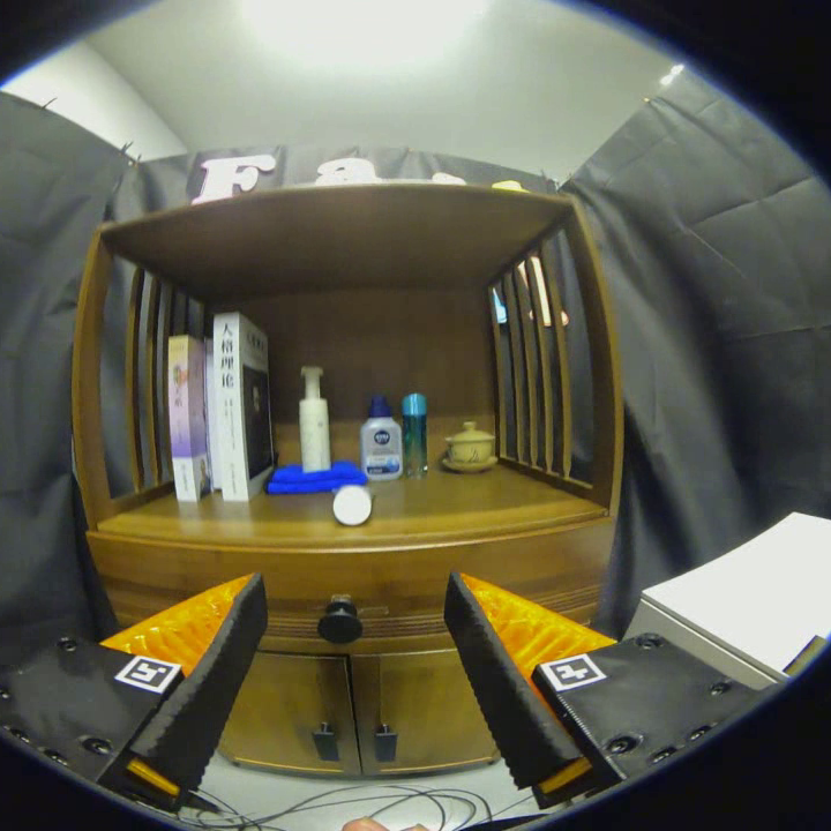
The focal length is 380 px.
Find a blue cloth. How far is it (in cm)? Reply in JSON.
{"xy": [289, 480], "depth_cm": 49.2}
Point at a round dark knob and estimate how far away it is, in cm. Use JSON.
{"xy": [339, 627], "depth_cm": 26.9}
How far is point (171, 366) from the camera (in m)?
0.436
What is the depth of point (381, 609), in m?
0.303
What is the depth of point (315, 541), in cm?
31.3
